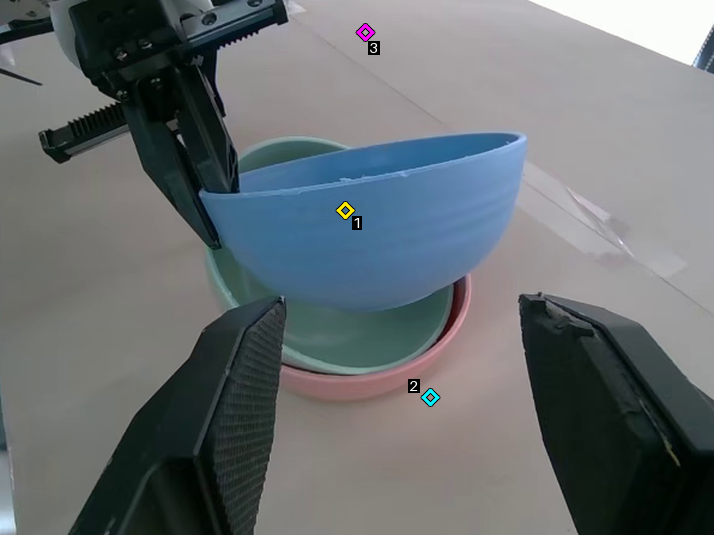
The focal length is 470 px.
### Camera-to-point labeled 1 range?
14.6 cm, roughly.

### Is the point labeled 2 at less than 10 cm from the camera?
No.

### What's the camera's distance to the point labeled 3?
The point labeled 3 sits about 62.7 cm away.

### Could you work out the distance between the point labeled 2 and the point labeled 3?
Roughly 53.7 cm.

